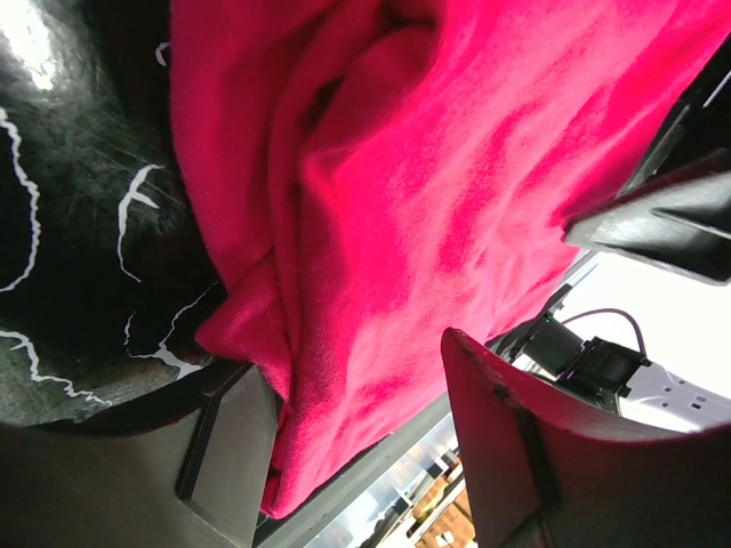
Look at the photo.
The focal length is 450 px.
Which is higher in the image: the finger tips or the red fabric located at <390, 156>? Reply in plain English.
In the image, the red fabric located at <390, 156> appears higher than the finger tips.
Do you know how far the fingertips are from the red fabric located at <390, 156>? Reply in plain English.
Measured at the fingertips, my distance to the red fabric located at <390, 156> is 0.077 m.
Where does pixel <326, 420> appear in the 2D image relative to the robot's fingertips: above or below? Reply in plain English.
In the 2D image, pixel <326, 420> is below the robot's fingertips.
